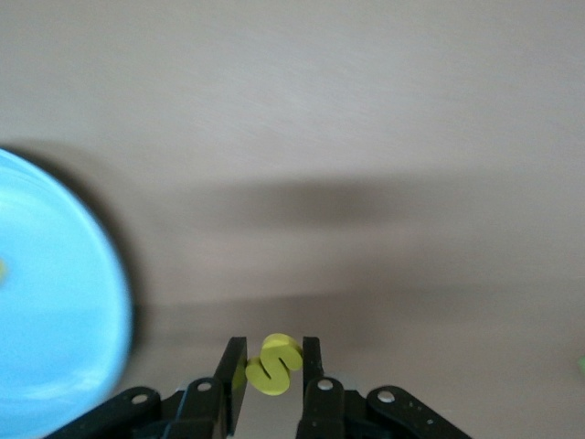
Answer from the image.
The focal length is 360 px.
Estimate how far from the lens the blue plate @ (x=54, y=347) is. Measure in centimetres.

23.6 centimetres or so.

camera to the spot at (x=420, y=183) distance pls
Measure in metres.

0.210 metres from the camera.

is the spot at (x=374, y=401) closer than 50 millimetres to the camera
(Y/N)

N

